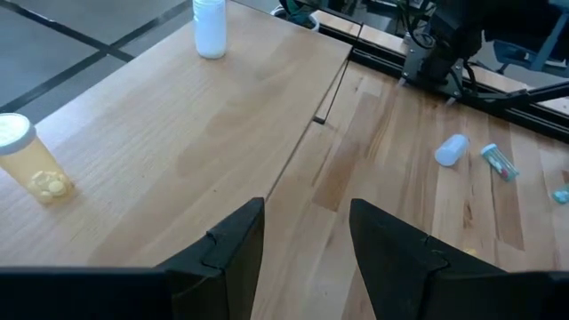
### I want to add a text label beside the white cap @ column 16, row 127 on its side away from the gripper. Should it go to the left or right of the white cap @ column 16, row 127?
left

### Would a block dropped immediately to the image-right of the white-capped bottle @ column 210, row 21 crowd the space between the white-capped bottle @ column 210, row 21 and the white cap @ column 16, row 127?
no

